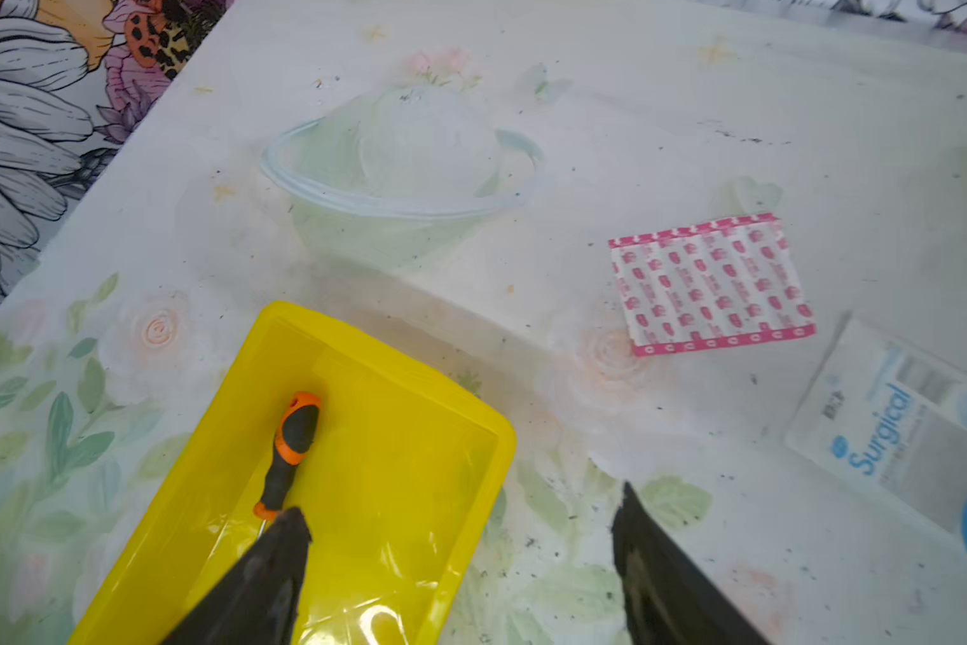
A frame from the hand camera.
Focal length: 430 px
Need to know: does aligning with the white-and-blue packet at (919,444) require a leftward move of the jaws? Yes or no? No.
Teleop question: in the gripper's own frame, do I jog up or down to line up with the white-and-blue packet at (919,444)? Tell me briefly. Move down.
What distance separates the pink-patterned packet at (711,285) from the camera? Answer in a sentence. The camera is separated from the pink-patterned packet at (711,285) by 12.0 in.
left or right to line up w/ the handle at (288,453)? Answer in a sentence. In this image, the handle at (288,453) sits on the gripper's left.
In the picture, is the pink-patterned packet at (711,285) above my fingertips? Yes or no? Yes.
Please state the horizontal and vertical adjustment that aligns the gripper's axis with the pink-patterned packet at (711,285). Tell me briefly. The gripper should go 7.1 in right and 2.0 in down.
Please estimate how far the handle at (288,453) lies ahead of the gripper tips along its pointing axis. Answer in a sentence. In the pointing direction, the distance still to close between the jaws and the handle at (288,453) is 5.9 in.
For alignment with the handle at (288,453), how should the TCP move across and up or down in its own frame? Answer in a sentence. It's 4.5 in left and 5.5 in down in the gripper's frame.
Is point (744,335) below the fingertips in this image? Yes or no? No.
